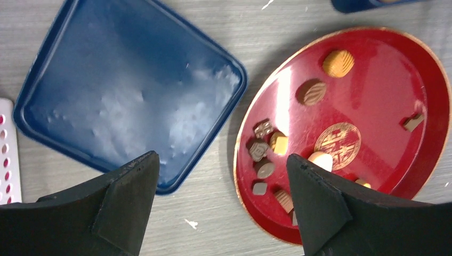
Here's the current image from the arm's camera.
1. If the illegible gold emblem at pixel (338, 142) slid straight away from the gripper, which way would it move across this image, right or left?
right
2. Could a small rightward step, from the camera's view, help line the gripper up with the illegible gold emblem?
yes
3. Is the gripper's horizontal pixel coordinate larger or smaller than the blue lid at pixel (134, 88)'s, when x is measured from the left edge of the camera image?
larger
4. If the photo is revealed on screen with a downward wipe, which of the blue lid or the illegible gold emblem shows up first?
the blue lid
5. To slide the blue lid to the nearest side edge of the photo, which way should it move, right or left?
left
